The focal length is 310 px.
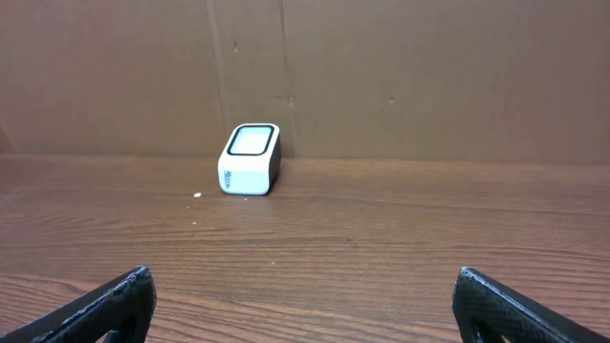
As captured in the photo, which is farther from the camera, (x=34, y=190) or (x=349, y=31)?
(x=34, y=190)

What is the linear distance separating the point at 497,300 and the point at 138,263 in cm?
41.7

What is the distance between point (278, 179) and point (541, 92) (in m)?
0.481

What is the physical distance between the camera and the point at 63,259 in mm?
408

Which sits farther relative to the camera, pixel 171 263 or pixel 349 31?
pixel 349 31

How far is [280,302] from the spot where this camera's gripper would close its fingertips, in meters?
0.251

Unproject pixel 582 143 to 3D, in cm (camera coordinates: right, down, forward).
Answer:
(49.6, -4.7, 54.1)

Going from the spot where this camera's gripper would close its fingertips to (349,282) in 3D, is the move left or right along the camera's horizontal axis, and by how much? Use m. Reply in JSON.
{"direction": "right", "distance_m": 0.052}

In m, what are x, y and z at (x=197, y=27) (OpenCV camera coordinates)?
(-0.204, -0.280, 0.601)

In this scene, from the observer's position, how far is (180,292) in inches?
13.54

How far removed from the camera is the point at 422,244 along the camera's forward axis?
1.270 feet

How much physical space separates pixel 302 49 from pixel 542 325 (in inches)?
22.81

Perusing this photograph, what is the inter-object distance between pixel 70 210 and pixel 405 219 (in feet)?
1.816

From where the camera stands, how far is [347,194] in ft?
1.672

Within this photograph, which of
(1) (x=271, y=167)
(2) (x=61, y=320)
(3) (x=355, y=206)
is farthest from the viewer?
(1) (x=271, y=167)

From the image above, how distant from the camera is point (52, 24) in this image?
26.16 inches

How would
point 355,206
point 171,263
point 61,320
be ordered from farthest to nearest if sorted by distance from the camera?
point 355,206 → point 171,263 → point 61,320

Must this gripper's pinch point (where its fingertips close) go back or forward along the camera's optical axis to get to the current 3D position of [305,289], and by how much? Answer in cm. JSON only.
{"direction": "forward", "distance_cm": 24.1}

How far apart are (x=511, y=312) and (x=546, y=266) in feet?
1.181

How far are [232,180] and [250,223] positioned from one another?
0.101 m

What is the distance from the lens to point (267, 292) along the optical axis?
1.100ft

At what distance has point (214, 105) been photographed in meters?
0.661

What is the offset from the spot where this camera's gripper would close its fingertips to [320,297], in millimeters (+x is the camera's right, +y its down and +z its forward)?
(20, 99, 229)

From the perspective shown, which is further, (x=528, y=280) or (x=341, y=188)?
(x=341, y=188)

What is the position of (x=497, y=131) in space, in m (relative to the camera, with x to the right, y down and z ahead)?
(0.358, -0.072, 0.564)

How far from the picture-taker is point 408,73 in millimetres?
557

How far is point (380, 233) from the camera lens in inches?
16.25
